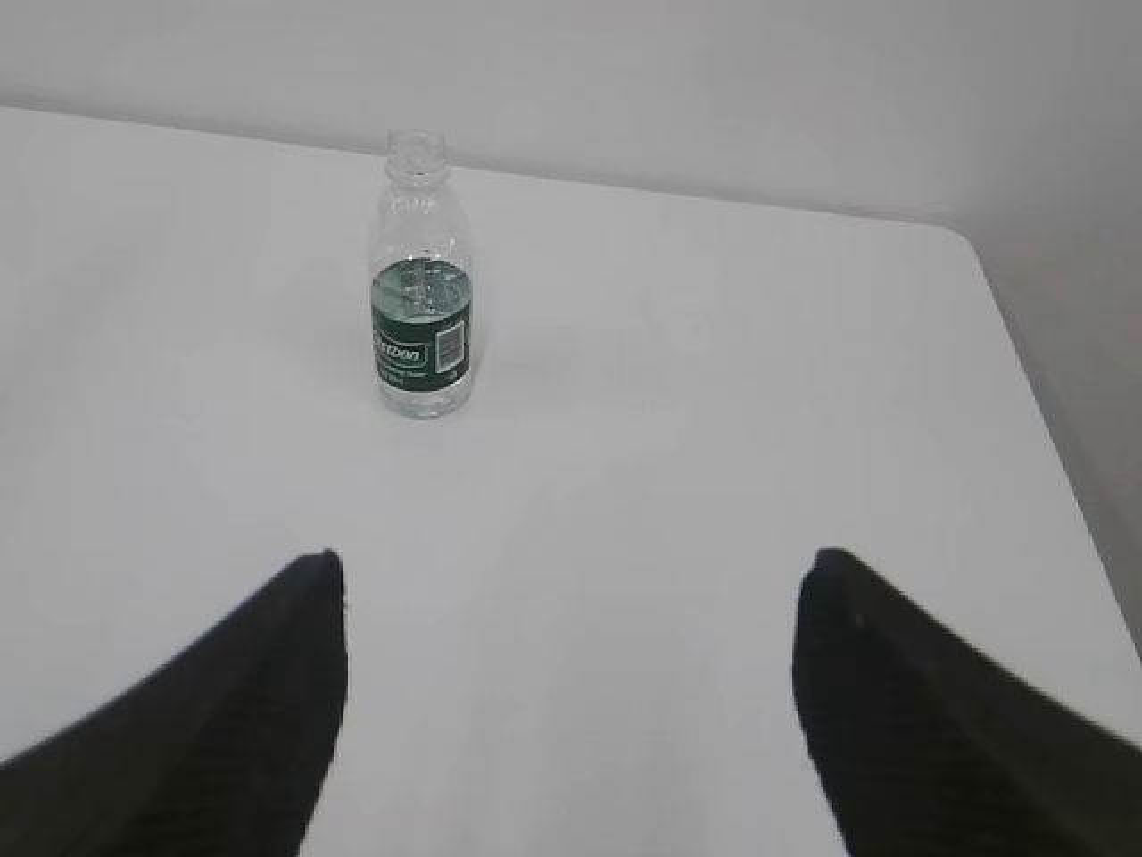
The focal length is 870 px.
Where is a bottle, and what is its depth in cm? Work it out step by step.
Position in the image: (418, 250)
Endpoints: (370, 274), (470, 274)
Size in the image = 470 - 370 = 100 px
True size: about 5.4 cm
Distance = focal length * true size / size in the image = 870 * 5.4 / 100 = 47.0 cm
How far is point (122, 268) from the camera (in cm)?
62.3
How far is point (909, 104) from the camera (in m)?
0.70
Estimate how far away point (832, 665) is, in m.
0.10
